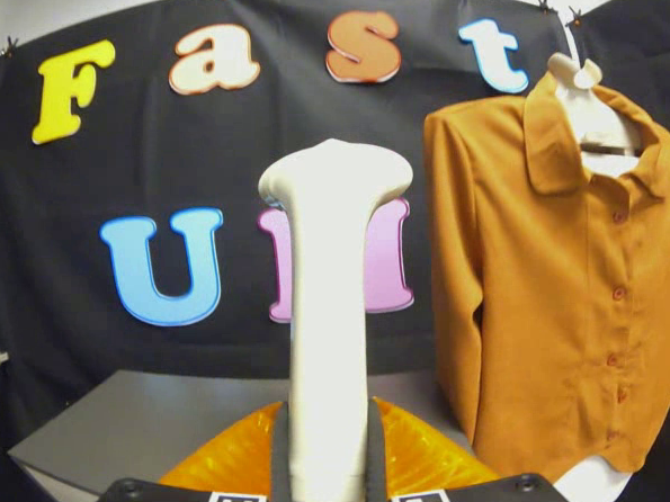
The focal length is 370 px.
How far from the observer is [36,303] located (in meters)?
0.799

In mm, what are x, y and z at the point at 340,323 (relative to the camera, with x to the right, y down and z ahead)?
(2, 32, 137)

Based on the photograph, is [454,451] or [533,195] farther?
[533,195]

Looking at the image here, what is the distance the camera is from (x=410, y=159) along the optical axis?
87.1 cm

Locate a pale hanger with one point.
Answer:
[586, 80]

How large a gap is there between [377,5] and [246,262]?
0.906 meters

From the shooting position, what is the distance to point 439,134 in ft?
1.219

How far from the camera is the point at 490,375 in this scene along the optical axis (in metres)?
0.345

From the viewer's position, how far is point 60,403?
83.9 cm

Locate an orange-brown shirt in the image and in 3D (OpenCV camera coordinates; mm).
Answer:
(570, 277), at (258, 34, 346)

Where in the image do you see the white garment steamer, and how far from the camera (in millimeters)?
[329,311], 139 millimeters

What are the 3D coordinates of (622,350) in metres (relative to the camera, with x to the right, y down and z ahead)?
(0.359, 0.144, 0.340)

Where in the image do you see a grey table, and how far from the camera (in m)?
(132, 427), 0.373 m

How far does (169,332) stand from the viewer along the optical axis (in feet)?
2.826

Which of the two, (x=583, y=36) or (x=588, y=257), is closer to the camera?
(x=588, y=257)

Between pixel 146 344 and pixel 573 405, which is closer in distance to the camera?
pixel 573 405

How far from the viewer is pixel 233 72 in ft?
2.668

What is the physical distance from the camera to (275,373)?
2.953 ft

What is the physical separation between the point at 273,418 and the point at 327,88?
2.956ft

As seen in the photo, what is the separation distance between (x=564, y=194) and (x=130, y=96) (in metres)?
0.985

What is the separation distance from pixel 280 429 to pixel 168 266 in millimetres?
830
